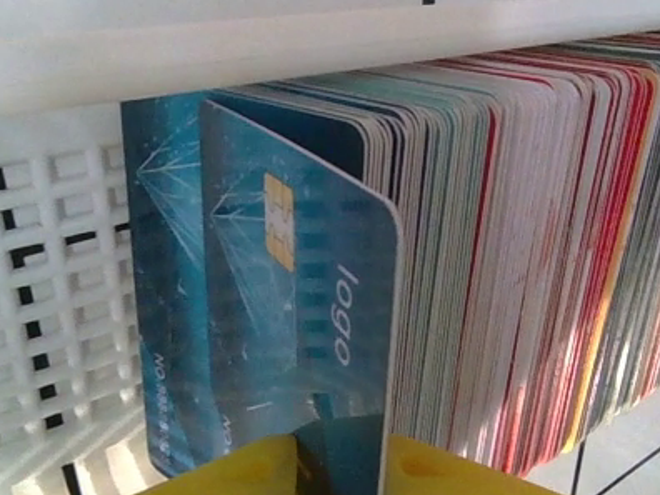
Query: Point x=602, y=160 and point x=299, y=129: which of them is farther from the lens?
A) point x=602, y=160
B) point x=299, y=129
Result: A
Query: Point x=224, y=247 and point x=360, y=212: which of them is farther from the lens?
A) point x=224, y=247
B) point x=360, y=212
Result: A
Query: Point x=119, y=175 and point x=252, y=269: which of them is farther from the lens?
A) point x=119, y=175
B) point x=252, y=269
Result: A
Query: Quick one: depth of point x=544, y=297?
A) 0.119 m
B) 0.258 m
Result: A
Query: How much is the distance from point x=224, y=247 to point x=360, y=212?
A) 0.023 m
B) 0.034 m
Result: B
Query: How far apart, point to point, are point x=299, y=129 and point x=602, y=160?
A) 0.100 m
B) 0.164 m
C) 0.060 m
D) 0.036 m
Result: C
